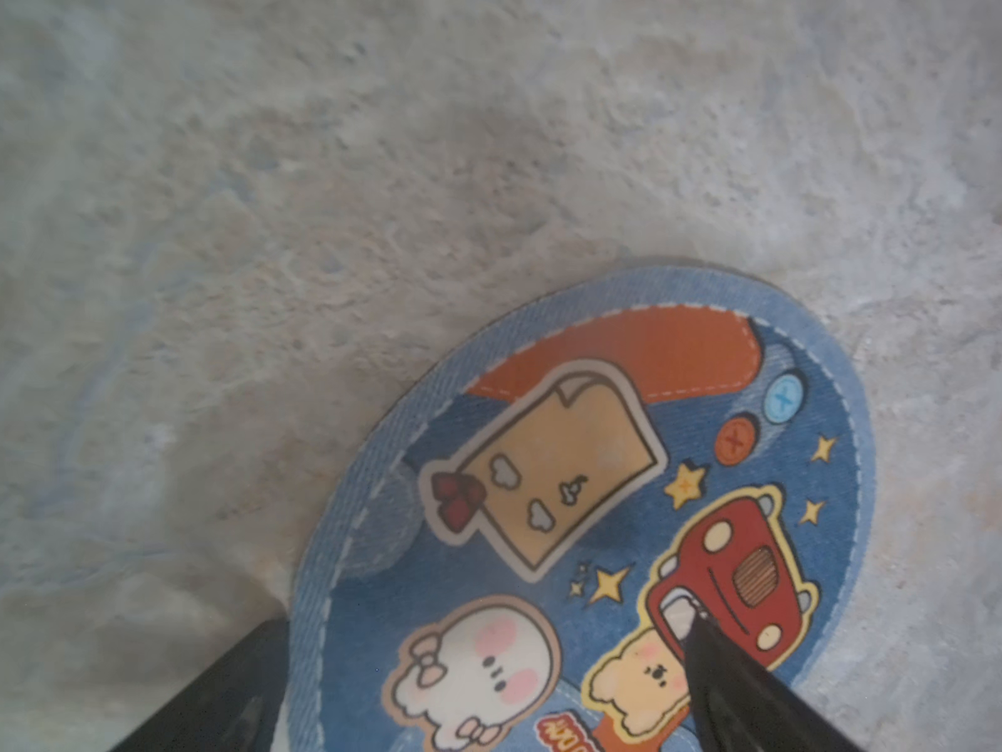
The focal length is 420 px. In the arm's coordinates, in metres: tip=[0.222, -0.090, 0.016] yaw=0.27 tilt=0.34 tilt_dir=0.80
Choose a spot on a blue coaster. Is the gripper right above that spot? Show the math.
Blue coaster: pixel (615, 476)
Where the gripper would land: (485, 603)
Gap right in the picture ≈ 0.033 m
Gap up in the picture ≈ 0.026 m
Picture right, in the arm's axes = (cos(yaw), sin(yaw)) = (cos(0.27), sin(0.27)) = (0.964, 0.267)
Picture up, in the arm's axes = (-sin(yaw), cos(yaw)) = (-0.267, 0.964)
Move = gap right × picture right + gap up × picture up = 0.033 × (0.964, 0.267) + 0.026 × (-0.267, 0.964) = (0.025, 0.034) m
Target = tip + move = (0.222, -0.090) + (0.025, 0.034) = (0.247, -0.056) m
Length of the move = √(0.025² + 0.034²) = 0.042 m
Lined up (within 0.02 m)? 0.042 ≥ 0.02, so no
